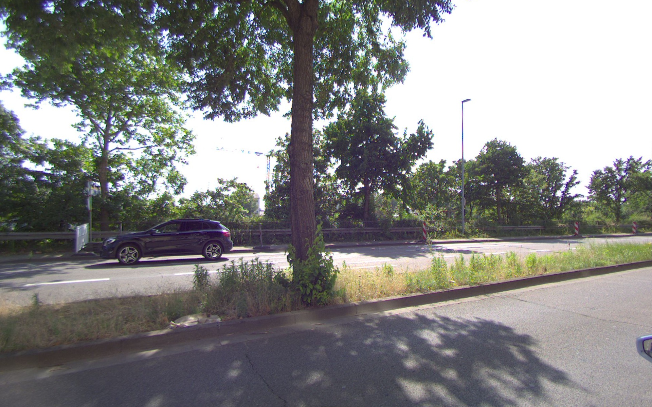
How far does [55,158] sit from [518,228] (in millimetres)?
32238

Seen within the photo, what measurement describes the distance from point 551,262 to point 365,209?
1604 cm

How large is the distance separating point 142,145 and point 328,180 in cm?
1339

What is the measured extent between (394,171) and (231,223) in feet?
51.4

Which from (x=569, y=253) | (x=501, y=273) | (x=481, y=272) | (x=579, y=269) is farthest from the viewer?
(x=569, y=253)

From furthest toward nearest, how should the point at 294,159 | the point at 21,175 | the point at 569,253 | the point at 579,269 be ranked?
the point at 21,175, the point at 569,253, the point at 579,269, the point at 294,159

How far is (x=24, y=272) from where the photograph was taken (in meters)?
8.26

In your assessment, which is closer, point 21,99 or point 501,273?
point 501,273

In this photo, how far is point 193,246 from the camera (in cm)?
1209

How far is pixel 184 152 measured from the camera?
20.8 metres

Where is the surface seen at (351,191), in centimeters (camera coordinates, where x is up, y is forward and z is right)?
(111, 2582, 175)

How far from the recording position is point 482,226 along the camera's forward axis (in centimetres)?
2736

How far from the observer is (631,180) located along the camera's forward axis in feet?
122

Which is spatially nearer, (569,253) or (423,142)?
(569,253)

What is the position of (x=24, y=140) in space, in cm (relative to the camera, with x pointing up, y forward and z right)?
(324, 1712, -1555)

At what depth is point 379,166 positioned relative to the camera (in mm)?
22230

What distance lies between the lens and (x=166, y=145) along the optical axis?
20.3 meters

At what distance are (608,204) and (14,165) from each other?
174ft

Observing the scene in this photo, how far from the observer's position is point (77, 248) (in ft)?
43.5

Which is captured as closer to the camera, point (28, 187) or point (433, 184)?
point (28, 187)

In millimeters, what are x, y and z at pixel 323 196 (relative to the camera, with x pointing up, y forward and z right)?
(576, 21867, -316)

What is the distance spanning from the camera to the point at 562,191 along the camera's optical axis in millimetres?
36332

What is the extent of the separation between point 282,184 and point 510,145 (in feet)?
69.1
